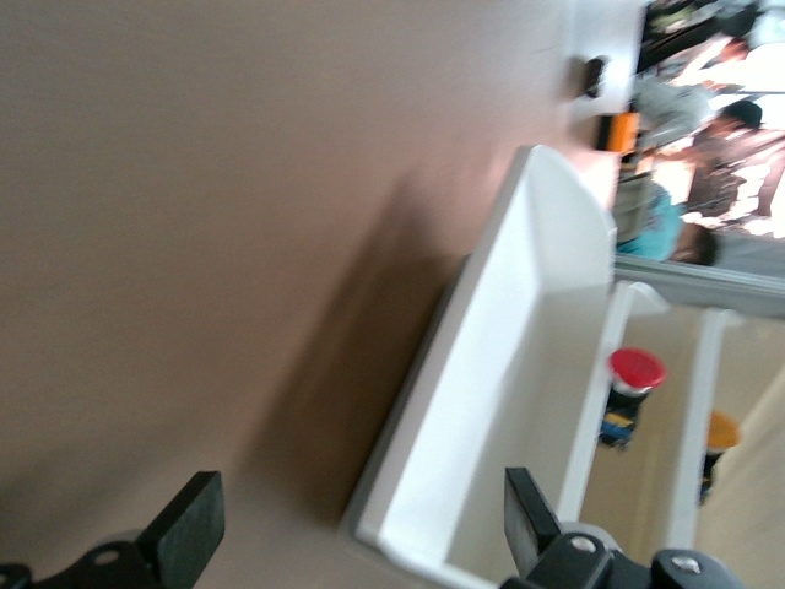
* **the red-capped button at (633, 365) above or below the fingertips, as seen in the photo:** above
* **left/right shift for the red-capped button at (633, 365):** 7.2 in right
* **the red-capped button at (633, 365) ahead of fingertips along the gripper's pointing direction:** 7.1 in
